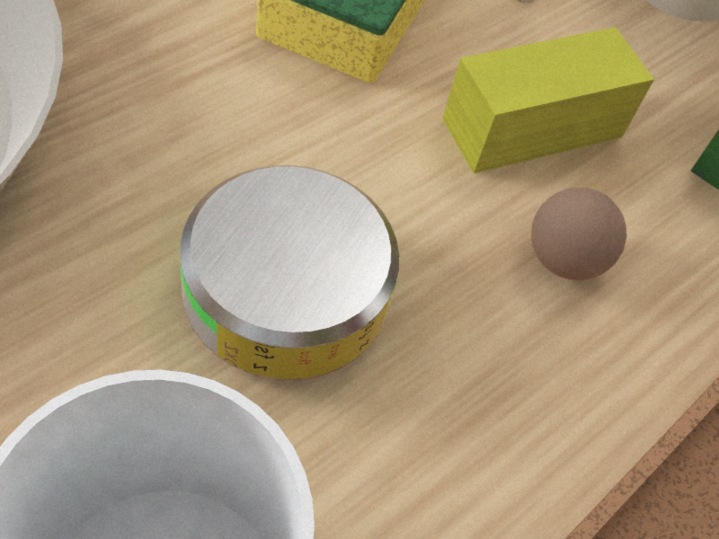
For my depth test, please say which of the block seen at (545,98) and the can seen at (288,271) is the farther object. the block
For my depth test, please say which of the spot at (372,189) and the spot at (301,215) is the farther object. the spot at (372,189)
For my depth test, please say which of the spot at (652,249) and the spot at (281,197) is the farther object. the spot at (652,249)
For my depth test, please say which of the spot at (694,482) and the spot at (64,74) is the farther object. the spot at (64,74)
